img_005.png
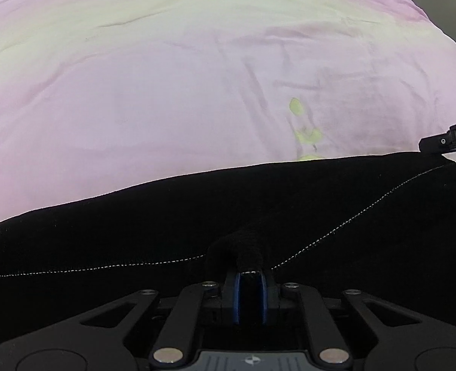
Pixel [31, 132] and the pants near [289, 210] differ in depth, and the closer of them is the pants near [289, 210].
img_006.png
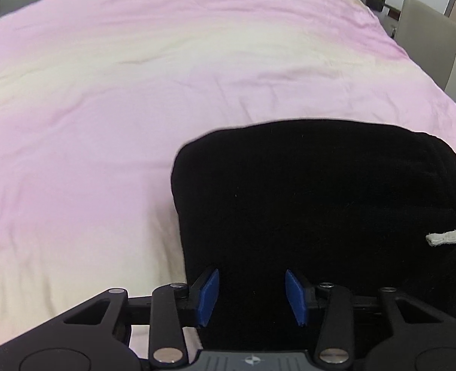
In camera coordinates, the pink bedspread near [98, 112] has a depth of 34.9 cm.
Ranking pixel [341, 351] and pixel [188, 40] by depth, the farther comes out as pixel [188, 40].
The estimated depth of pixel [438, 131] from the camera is 43.4 cm.
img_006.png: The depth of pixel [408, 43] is 86.2 cm.
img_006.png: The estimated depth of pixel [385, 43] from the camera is 70.4 cm.
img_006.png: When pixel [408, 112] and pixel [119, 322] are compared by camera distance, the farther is pixel [408, 112].
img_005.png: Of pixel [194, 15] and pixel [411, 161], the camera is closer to pixel [411, 161].
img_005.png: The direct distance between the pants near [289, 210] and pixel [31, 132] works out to 26.7 cm.
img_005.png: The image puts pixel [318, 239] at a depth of 16.4 cm.
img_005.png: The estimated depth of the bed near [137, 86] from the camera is 27.8 cm.
